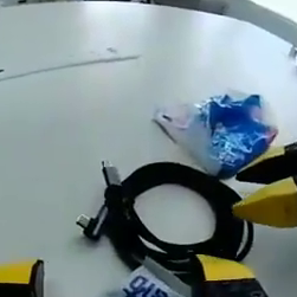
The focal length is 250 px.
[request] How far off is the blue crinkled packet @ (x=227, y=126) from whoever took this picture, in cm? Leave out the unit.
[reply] 27.1
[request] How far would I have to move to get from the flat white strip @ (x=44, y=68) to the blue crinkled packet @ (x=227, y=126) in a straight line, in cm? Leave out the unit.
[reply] 25.9
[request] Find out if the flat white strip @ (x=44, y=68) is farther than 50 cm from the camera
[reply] no
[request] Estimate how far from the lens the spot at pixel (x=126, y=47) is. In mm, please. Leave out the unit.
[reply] 449
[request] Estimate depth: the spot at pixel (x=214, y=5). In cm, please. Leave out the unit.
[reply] 208.0
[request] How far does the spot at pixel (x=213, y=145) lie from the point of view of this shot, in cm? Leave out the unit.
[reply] 23.7
